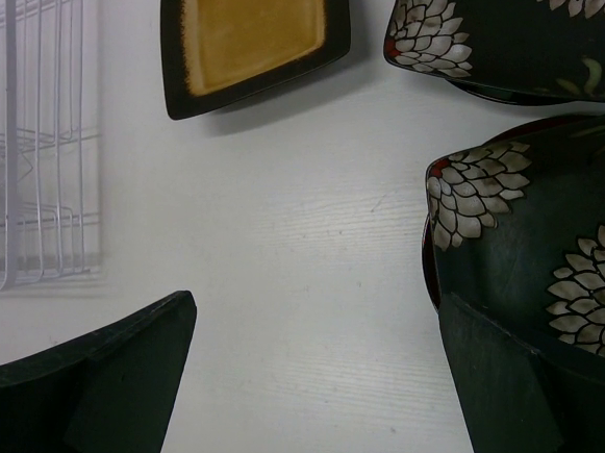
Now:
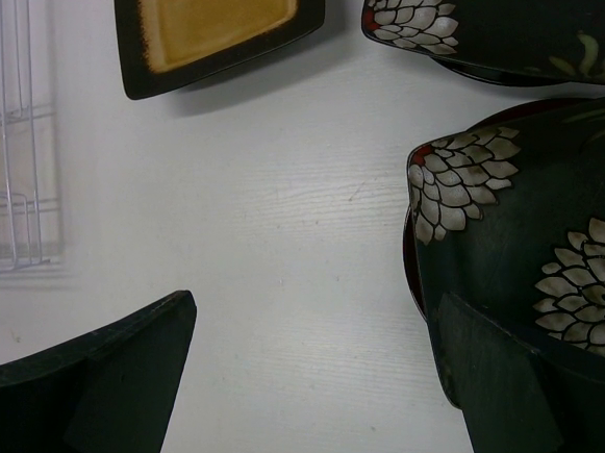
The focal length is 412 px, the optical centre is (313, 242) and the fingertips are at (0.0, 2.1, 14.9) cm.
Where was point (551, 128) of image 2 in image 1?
[560, 142]
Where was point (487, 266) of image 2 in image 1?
[502, 270]
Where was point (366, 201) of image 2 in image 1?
[387, 212]
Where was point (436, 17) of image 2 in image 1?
[452, 44]
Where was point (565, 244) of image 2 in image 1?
[576, 250]
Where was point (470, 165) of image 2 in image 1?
[484, 177]
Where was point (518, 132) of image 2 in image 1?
[528, 147]
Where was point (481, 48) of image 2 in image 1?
[494, 71]
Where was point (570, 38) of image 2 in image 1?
[575, 61]
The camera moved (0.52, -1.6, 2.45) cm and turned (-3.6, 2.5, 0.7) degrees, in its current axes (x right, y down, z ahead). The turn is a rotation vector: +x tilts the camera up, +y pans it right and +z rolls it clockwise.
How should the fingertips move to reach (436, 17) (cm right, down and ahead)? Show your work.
Match in image 1: (452, 44)
Lens distortion: small
Corrected for the turn = (452, 44) rotated by (3.6, -2.5, -0.7) degrees = (434, 12)
Shift in y = 12 - 17 = -5 px, too small to triangulate
Depth by eye ~ 29.3 cm
Right of the camera ~ 8.9 cm
Down from the camera ~ -16.2 cm
Offset = (right, down, depth) - fingertips = (8.9, -16.2, 29.3) - (0.0, 2.1, 14.9) = (8.9, -18.3, 14.4) cm
Between the fingers? no
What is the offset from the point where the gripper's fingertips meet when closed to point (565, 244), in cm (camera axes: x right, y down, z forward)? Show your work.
Match in image 1: (576, 250)
Lens distortion: small
Corrected for the turn = (576, 250) rotated by (3.6, -2.5, -0.7) degrees = (552, 221)
Shift in y = 221 - 244 = -23 px
Pixels from centre = 221 - 242 = -21 px
Depth = (focal length * move down - pixels from centre * move ahead) / shift = (412 * (-1.6) - (-21) * 2.45) / (-23) = (-659.2 - (-51.45)) / (-23) = -607.75 / (-23) = 26.4 cm
Right of the camera ~ 16.4 cm
Down from the camera ~ 0.1 cm
Offset = (right, down, depth) - fingertips = (16.4, 0.1, 26.4) - (0.0, 2.1, 14.9) = (16.4, -2.0, 11.5) cm
Between the fingers? no
